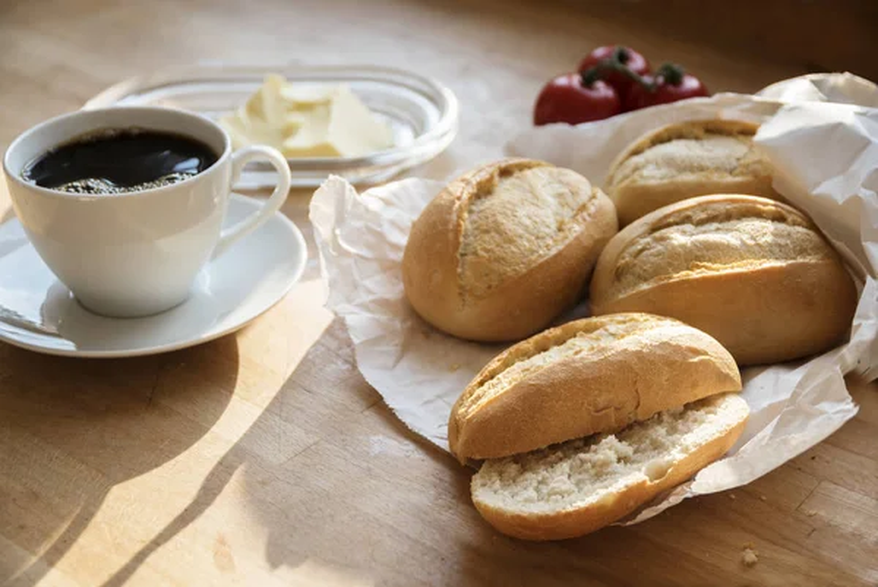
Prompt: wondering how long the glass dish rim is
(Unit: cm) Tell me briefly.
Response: End to end, the glass dish rim spans about 19.6cm.

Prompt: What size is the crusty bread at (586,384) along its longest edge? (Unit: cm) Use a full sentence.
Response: The object referred to as the crusty bread at (586,384) is roughly 10.8cm long.

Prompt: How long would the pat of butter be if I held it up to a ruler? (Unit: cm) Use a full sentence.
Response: From one end to the other, the pat of butter is roughly 8.7cm.

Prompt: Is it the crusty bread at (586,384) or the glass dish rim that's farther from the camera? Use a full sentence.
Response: When the crusty bread at (586,384) and the glass dish rim are compared by camera distance, the farther is the glass dish rim.

